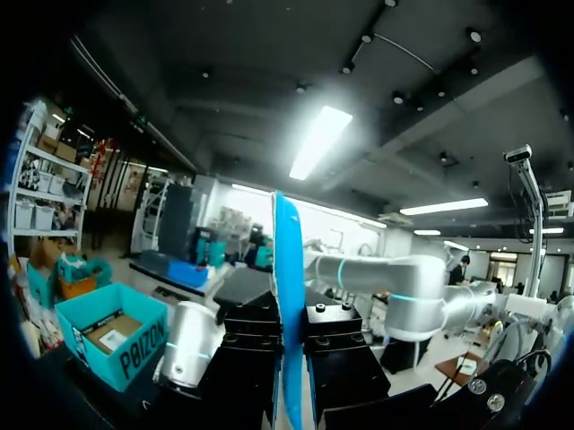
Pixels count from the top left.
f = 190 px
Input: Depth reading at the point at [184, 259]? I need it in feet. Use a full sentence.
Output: The z-distance from the camera to the point at [184, 259] is 5.3 ft.
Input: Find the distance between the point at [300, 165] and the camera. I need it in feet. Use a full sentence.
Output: The z-distance from the camera to the point at [300, 165] is 9.6 ft.
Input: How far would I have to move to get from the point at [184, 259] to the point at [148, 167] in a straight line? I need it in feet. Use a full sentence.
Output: The Euclidean distance from the point at [184, 259] to the point at [148, 167] measures 10.6 ft.
